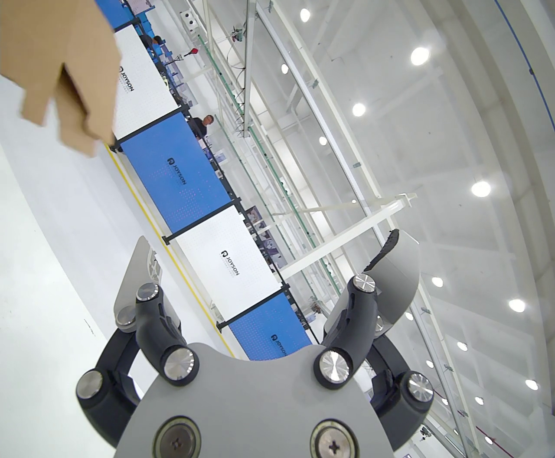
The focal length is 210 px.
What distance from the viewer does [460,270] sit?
349.7cm

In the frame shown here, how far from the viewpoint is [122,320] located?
0.08m

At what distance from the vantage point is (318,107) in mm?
4029

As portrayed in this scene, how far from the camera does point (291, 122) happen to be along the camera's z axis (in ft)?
17.58

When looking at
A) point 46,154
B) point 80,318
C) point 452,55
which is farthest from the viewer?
point 452,55

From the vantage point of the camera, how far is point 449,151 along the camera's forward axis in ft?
9.17

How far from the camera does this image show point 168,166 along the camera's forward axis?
2726 millimetres

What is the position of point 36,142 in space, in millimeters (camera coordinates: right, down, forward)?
(-1604, -599, 1406)

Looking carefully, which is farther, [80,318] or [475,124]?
[475,124]

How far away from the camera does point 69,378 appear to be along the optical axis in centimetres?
28.5

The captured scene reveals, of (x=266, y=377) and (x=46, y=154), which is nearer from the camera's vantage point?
(x=266, y=377)

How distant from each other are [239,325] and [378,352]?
3246mm

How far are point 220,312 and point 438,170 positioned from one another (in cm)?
399.7

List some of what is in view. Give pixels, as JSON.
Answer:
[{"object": "carton", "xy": [65, 73]}]

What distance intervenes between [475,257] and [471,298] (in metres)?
0.99

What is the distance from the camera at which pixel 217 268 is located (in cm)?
291.0

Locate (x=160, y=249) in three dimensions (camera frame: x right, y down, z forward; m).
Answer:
(-1.144, 0.271, 2.360)

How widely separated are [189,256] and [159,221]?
1.992ft
